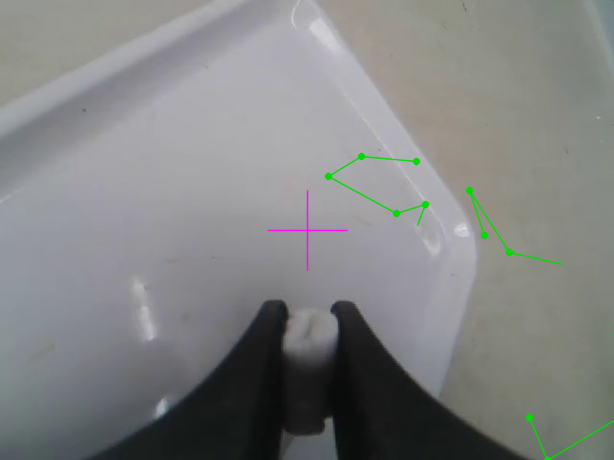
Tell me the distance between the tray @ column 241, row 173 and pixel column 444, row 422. ~138 mm
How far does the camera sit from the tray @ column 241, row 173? ~191 mm
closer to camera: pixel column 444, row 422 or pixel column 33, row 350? pixel column 444, row 422
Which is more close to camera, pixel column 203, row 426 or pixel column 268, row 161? pixel column 203, row 426
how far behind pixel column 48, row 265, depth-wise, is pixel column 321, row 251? ~75 mm
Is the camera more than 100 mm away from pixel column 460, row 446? no
